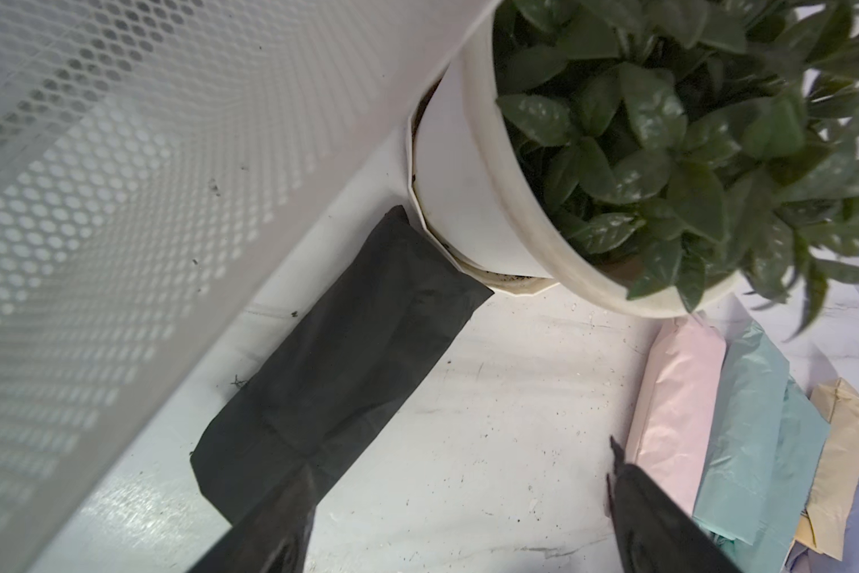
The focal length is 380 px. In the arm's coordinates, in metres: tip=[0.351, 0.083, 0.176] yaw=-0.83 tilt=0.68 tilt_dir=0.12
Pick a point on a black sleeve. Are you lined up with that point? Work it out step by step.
Black sleeve: pixel (341, 357)
Spot straight below the gripper: (375, 386)
Offset right in the image ≈ -0.018 m
Offset up in the image ≈ 0.015 m
Image right, in the arm's axes = (cos(yaw), sin(yaw)) = (cos(-0.83), sin(-0.83)) = (0.675, -0.738)
Image up, in the arm's axes = (-sin(yaw), cos(yaw)) = (0.738, 0.675)
Move = offset right × image right + offset up × image up = -0.018 × (0.675, -0.738) + 0.015 × (0.738, 0.675) = (-0.001, 0.023) m
Goal = tip + move = (0.351, 0.083) + (-0.001, 0.023) = (0.350, 0.106) m
Length of the move = √((-0.001)² + 0.023²) = 0.023 m
Lined up (within 0.02 m)? 0.023 ≥ 0.02, so no
